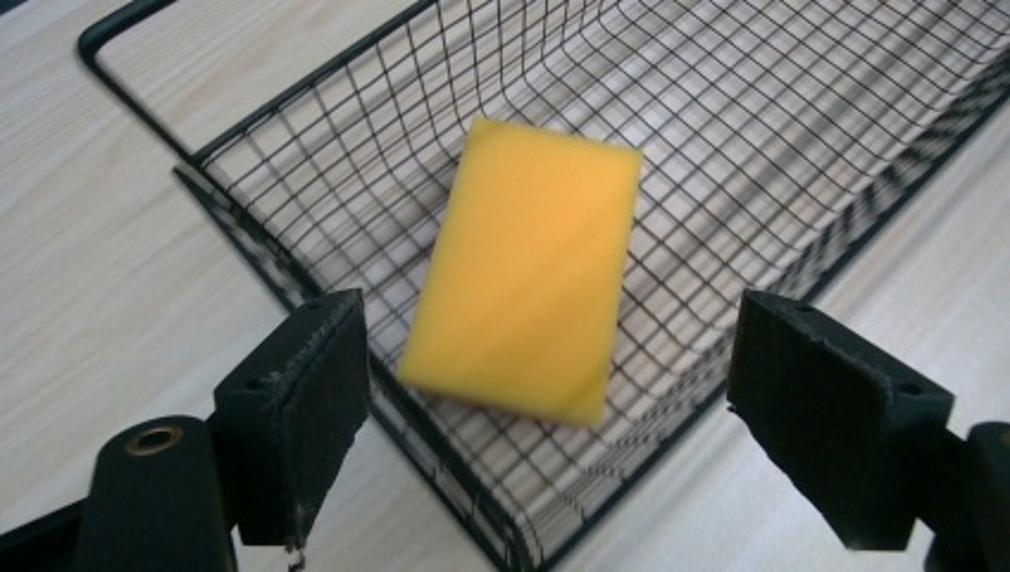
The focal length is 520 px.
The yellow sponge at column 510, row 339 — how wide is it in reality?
6.5 cm or so.

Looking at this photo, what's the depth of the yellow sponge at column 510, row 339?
It's 17.2 cm away.

